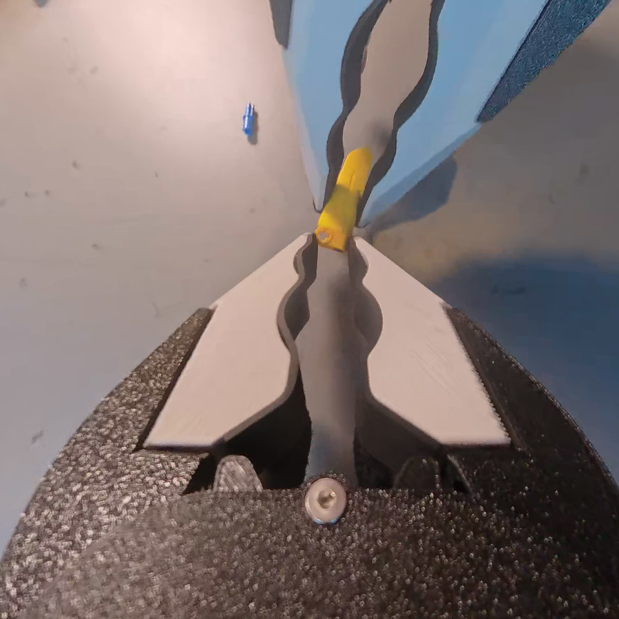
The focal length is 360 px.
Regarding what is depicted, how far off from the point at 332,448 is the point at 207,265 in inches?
3.91

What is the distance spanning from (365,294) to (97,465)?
7.0 cm

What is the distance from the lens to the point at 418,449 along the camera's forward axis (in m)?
0.068

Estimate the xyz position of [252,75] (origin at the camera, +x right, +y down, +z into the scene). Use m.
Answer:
(-0.029, -0.124, 0.179)

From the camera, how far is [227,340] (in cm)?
8.8

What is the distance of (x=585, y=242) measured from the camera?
0.151 m

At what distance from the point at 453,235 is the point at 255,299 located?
0.105 metres

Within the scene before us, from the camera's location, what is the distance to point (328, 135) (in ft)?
0.391

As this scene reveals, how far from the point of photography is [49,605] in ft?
0.161

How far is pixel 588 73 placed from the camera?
0.157 meters

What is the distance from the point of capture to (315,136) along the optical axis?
121 millimetres

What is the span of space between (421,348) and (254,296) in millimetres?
47

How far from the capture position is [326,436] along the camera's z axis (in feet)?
0.515

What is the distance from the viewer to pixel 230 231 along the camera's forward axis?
0.172 meters

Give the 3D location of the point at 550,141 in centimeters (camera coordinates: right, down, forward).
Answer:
(11.7, -8.2, 15.7)

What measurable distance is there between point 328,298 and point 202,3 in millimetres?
180

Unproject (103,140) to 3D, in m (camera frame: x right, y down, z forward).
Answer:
(-0.105, -0.088, 0.185)

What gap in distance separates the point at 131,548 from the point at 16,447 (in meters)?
0.160
